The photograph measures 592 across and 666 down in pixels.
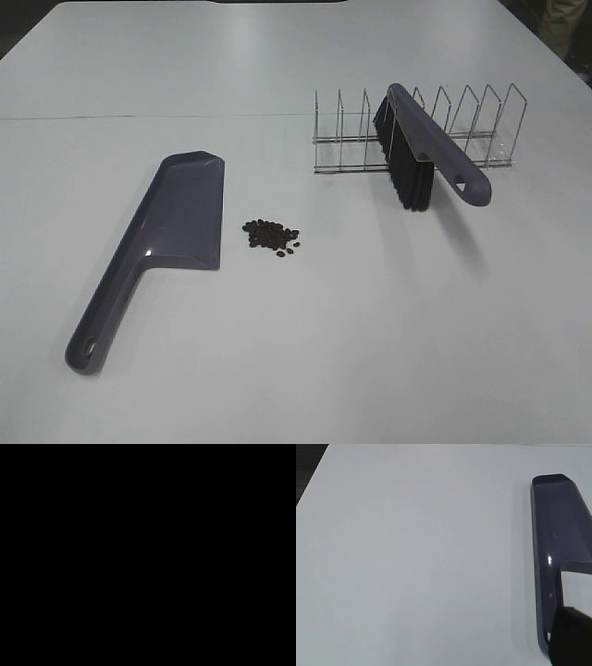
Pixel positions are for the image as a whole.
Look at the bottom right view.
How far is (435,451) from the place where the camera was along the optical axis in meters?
0.593

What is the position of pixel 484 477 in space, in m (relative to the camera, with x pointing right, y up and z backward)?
(0.055, 0.106, -0.558)

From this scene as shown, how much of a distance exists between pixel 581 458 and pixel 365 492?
30.6cm

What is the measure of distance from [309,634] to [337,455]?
0.971 ft

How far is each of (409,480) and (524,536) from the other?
0.568 ft

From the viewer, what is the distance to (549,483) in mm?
511

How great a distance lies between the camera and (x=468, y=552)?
0.467 metres

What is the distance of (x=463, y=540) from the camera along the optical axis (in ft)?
1.572

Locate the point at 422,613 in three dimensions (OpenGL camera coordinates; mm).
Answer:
(-22, -59, -410)

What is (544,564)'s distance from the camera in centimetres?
42.7

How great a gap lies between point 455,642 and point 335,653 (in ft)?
0.372

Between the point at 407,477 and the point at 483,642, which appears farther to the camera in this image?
the point at 407,477

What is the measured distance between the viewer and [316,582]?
0.431 metres

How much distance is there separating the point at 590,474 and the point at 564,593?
0.708 ft

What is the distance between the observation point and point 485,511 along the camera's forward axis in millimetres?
513

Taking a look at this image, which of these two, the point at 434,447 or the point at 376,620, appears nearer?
the point at 376,620

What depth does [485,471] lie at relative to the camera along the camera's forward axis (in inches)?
22.32

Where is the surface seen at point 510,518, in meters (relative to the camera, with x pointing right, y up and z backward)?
(0.082, 0.046, -0.507)

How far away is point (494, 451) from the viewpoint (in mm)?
597

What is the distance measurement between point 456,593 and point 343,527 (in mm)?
165

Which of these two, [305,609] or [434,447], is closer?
[305,609]
